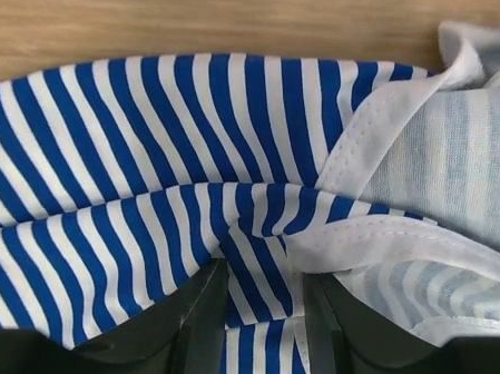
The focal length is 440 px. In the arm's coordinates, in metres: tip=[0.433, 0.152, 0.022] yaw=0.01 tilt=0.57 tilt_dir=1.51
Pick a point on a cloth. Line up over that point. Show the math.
Cloth: at (77, 188)
Spot straight below the gripper: (263, 269)
Error right in the image ≈ -0.058 m
Error up in the image ≈ 0.030 m
Image right, in the arm's axes = (cos(yaw), sin(yaw)) = (cos(0.01), sin(0.01)) = (1.000, 0.010)
Image up, in the arm's axes = (-sin(yaw), cos(yaw)) = (-0.010, 1.000)
Move = error right × image right + error up × image up = -0.058 × (1.000, 0.010) + 0.030 × (-0.010, 1.000) = (-0.058, 0.029) m
New position = tip + move = (0.433, 0.152) + (-0.058, 0.029) = (0.375, 0.181) m
Distance to move = √((-0.058)² + 0.029²) = 0.065 m
Lined up before moving (within 0.02 m)? 0.065 ≥ 0.02, so no
